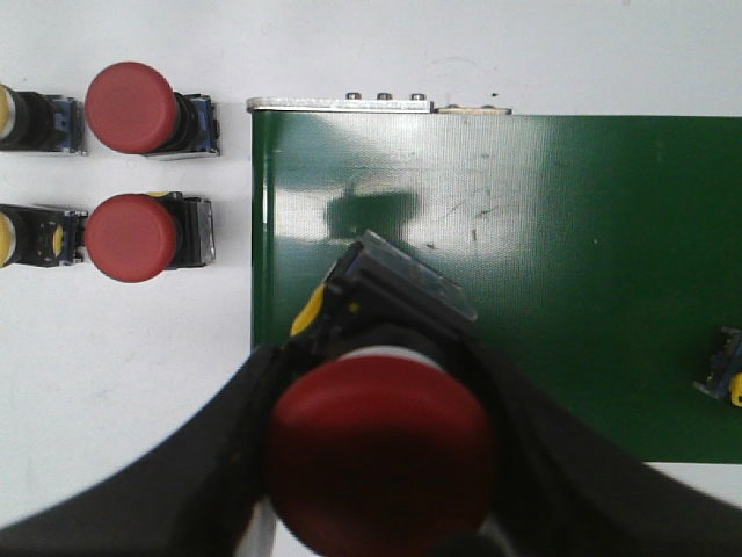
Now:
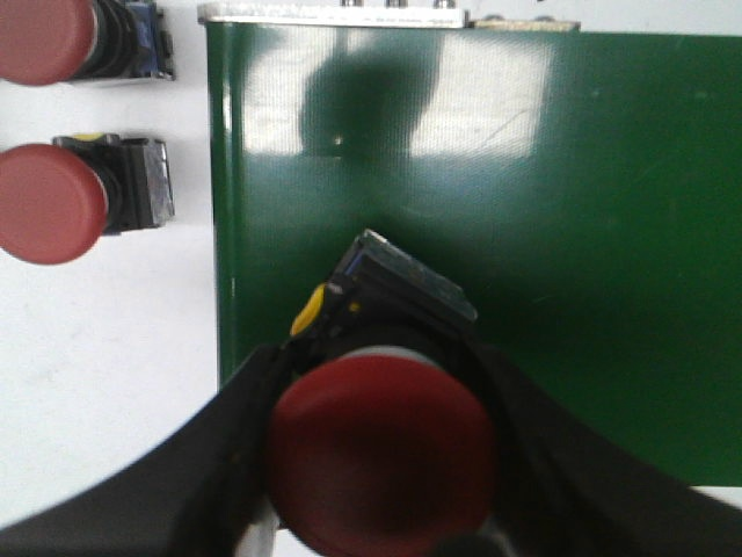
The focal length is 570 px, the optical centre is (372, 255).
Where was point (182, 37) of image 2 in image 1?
[228, 124]
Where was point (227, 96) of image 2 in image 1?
[266, 164]
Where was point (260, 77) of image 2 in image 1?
[289, 150]
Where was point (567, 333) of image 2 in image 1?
[517, 336]
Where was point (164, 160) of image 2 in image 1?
[209, 216]
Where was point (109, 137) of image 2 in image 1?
[175, 194]
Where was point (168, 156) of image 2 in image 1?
[213, 212]
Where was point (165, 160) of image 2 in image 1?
[210, 216]
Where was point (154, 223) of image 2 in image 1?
[202, 262]
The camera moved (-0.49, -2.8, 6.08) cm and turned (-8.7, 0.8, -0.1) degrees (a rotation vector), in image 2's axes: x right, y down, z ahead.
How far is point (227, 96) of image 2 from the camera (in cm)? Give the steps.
In image 1: (266, 164)
Lens distortion: small
Corrected for the turn = (266, 164) rotated by (8.7, -0.8, 0.1) degrees = (254, 72)
Shift in x = 254 - 227 = 27 px
Pixels from centre = 254 - 372 = -118 px
Depth = (focal length * move right - pixels from centre * move ahead) / shift = (570 * (-0.49) - (-118) * 6.08) / 27 = (-279.3 - (-717.44)) / 27 = 438.14 / 27 = 16.2 cm
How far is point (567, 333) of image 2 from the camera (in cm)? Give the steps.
In image 1: (517, 336)
Lens distortion: small
Corrected for the turn = (517, 336) rotated by (8.7, -0.8, 0.1) degrees = (507, 249)
Shift in y = 249 - 333 = -84 px
Pixels from centre = 249 - 255 = -6 px
Depth = (focal length * move down - pixels from centre * move ahead) / shift = (570 * (-2.8) - (-6) * 6.08) / (-84) = (-1596 - (-36.48)) / (-84) = -1559.52 / (-84) = 18.6 cm
